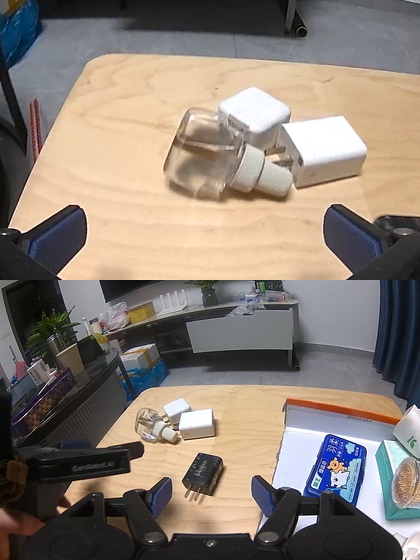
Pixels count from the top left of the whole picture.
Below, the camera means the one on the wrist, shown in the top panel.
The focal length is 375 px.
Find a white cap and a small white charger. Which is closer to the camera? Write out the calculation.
White cap: at (249, 172), depth ~ 21.1 cm
Small white charger: at (255, 114), depth ~ 24.5 cm
Depths: 21.1 < 24.5
Closer: white cap
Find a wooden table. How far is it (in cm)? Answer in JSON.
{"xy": [157, 92], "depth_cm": 30.7}
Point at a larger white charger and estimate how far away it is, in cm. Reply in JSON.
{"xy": [325, 150], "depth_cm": 22.6}
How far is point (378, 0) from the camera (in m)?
1.494
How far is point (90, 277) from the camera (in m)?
0.178
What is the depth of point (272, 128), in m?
0.243
